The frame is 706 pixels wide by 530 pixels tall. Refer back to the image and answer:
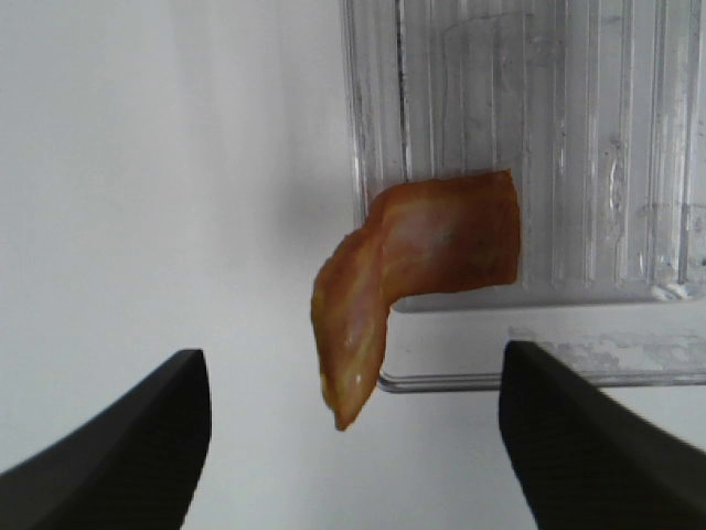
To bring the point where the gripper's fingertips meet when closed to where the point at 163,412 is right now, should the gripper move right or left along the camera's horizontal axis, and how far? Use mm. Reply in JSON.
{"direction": "left", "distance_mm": 32}

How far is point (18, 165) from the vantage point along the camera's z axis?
0.687ft

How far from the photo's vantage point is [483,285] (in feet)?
0.667

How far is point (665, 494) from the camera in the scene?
2.55 inches

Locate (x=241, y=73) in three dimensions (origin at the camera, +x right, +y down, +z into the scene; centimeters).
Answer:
(-4.0, -6.1, 19.8)

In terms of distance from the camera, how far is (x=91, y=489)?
6.9 cm

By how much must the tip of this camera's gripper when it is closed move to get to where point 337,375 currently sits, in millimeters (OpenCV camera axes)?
(-3, 1, 10)

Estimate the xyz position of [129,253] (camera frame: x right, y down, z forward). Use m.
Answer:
(-0.087, 0.005, 0.214)

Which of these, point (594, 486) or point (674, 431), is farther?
point (674, 431)

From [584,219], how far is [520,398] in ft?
0.375

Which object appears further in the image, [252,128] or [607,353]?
[252,128]

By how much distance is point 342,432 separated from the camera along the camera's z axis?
8.86 inches

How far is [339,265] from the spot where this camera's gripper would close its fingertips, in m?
0.028

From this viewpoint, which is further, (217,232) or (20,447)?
(20,447)

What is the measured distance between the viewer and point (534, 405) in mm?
102

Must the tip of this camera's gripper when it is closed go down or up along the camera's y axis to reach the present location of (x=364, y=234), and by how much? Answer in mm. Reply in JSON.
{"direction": "up", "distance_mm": 33}

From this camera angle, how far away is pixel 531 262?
0.677 ft

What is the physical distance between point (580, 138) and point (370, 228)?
0.093m

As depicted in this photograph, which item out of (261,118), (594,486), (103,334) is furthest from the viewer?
(103,334)

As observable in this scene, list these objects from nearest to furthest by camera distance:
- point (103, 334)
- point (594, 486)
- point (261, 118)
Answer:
point (594, 486), point (261, 118), point (103, 334)

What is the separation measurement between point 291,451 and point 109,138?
5.65 inches

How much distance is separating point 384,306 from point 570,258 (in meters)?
0.075

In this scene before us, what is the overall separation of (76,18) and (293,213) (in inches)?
4.10

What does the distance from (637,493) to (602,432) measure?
0.013 m

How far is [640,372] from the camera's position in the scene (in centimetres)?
16.6

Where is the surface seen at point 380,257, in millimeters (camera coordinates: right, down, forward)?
(9, 5, 175)

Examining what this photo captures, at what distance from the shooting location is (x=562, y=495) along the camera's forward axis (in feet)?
0.304
